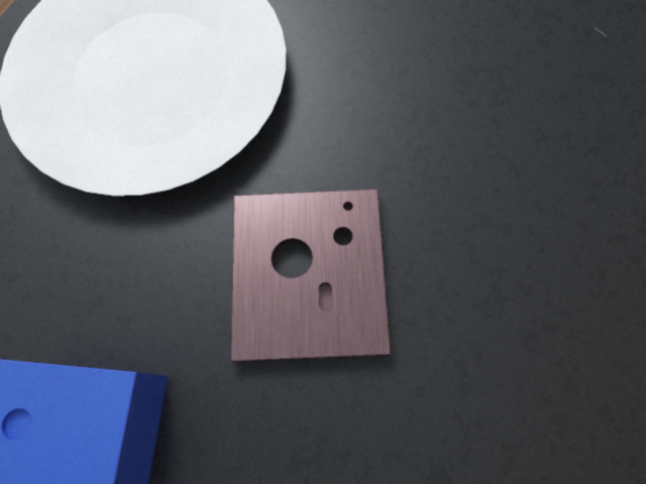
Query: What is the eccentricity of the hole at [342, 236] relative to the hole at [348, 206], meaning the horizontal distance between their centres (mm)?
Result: 21 mm.
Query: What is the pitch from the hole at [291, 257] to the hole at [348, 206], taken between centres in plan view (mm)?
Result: 50 mm.
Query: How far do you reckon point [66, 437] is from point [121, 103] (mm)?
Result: 226 mm.
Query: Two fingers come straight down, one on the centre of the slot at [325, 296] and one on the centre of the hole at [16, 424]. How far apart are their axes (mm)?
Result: 170 mm.
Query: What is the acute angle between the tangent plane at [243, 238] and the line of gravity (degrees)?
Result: 90°.
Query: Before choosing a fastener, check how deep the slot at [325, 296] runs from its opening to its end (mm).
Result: 7 mm.
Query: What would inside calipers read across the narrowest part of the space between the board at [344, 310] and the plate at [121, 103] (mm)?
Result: 21 mm.
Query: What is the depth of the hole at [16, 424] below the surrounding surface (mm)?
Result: 3 mm.
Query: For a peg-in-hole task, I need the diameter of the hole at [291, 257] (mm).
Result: 26 mm.
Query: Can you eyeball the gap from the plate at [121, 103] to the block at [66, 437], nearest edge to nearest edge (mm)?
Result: 108 mm.
